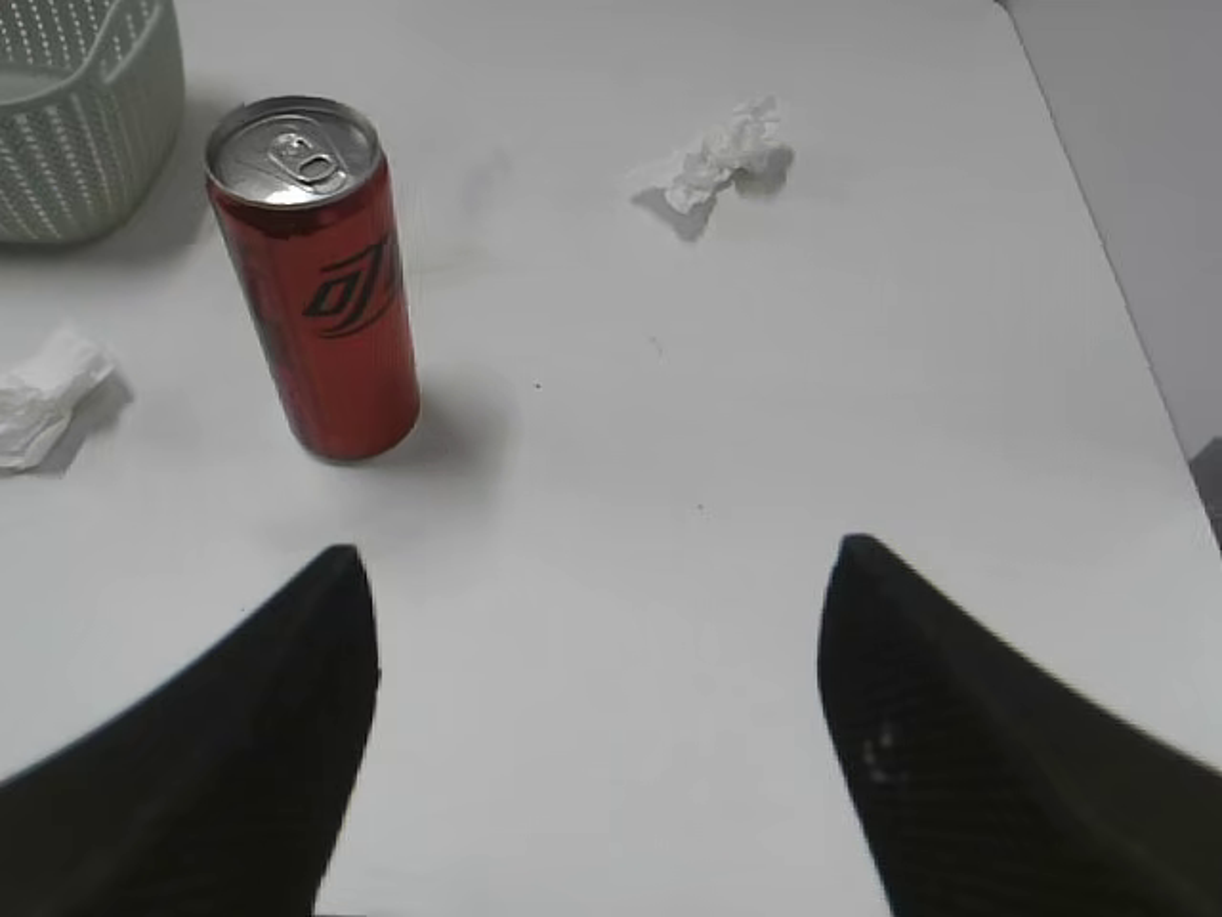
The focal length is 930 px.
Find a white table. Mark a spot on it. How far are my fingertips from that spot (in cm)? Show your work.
Where the fingertips would meet: at (606, 620), depth ≈ 12.1 cm
White table: at (764, 383), depth ≈ 43.1 cm
Forward = object depth − fingertip depth = 43.1 − 12.1 = 31.0 cm
Right of the fingertips ≈ 7.0 cm
Down from the fingertips ≈ -4.4 cm
Straight-line distance = √(forward² + right² + down²) = √(31.0² + 7.0² + (-4.4)²) = 32.1 cm
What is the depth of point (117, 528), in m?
0.37
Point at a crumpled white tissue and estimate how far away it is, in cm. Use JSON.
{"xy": [48, 392], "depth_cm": 38.5}
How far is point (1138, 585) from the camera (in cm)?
37.6
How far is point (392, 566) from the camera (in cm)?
36.6
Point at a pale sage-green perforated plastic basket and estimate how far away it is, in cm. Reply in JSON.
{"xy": [86, 115], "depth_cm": 40.7}
